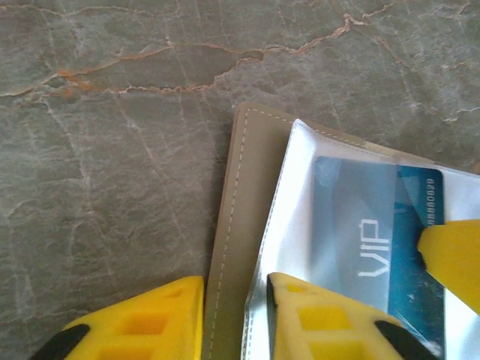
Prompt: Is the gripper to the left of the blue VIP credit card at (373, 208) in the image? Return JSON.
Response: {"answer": true}

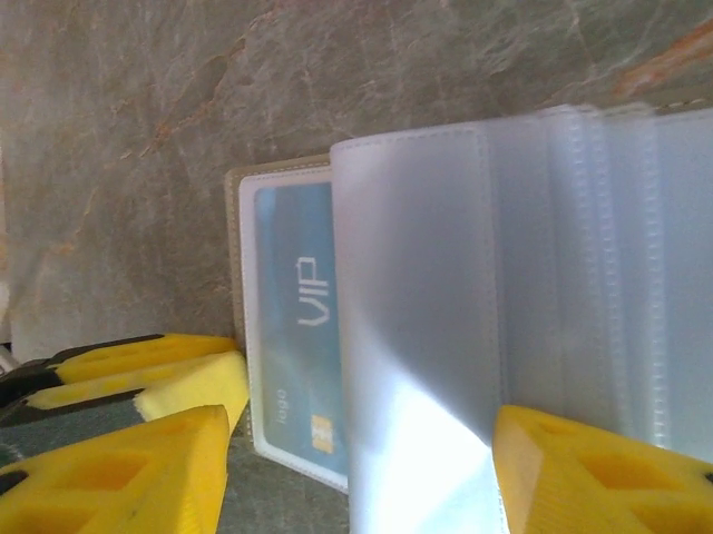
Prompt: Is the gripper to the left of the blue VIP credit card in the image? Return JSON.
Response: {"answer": false}

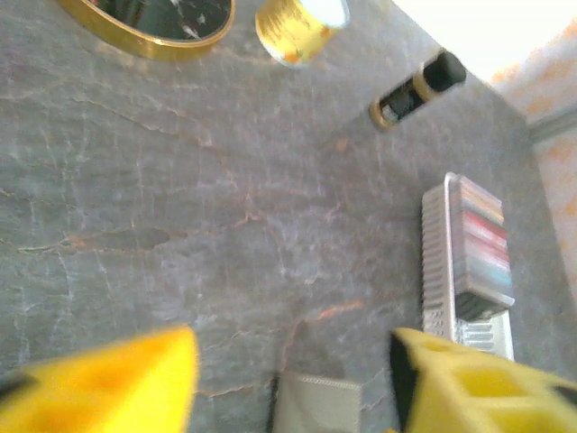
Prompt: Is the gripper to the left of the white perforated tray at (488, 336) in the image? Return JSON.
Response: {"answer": true}

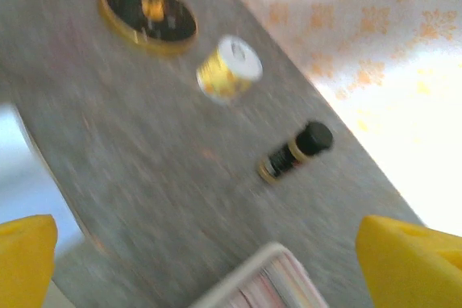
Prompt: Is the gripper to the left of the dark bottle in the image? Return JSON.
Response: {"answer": true}

